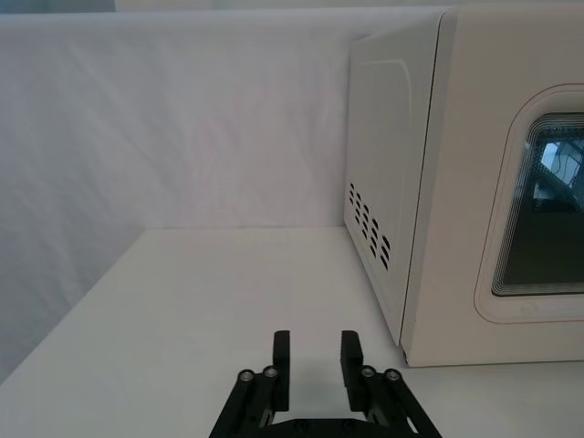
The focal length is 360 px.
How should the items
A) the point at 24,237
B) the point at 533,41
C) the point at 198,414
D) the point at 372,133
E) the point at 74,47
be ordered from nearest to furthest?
the point at 533,41
the point at 198,414
the point at 372,133
the point at 74,47
the point at 24,237

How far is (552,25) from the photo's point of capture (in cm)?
17.8

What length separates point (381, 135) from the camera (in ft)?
1.030

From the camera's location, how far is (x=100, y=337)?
322 mm

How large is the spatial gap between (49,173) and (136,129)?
144mm

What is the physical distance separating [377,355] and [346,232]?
24.5 cm

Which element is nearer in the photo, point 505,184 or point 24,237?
point 505,184

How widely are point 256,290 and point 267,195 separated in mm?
176

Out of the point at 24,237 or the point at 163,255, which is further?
the point at 24,237

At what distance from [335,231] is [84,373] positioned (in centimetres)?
34.9

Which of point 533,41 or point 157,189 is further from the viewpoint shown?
point 157,189

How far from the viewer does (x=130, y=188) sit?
513 millimetres

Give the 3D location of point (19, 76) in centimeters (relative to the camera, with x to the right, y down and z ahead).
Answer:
(-34.7, -18.0, 45.1)

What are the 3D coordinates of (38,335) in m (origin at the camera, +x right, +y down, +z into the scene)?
(-0.439, 0.199, 0.614)

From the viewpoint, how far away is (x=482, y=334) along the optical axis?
0.857ft

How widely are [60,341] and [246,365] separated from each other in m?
0.169

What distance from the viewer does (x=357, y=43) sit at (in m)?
0.411

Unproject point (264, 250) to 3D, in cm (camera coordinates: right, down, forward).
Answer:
(-4.1, 4.1, 47.5)

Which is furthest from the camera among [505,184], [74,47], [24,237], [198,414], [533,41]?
[24,237]

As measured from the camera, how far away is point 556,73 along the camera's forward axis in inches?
7.42

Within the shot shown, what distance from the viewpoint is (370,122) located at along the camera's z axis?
1.153 feet

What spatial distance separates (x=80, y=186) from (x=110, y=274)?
165mm

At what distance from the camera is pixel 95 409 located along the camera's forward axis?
253mm
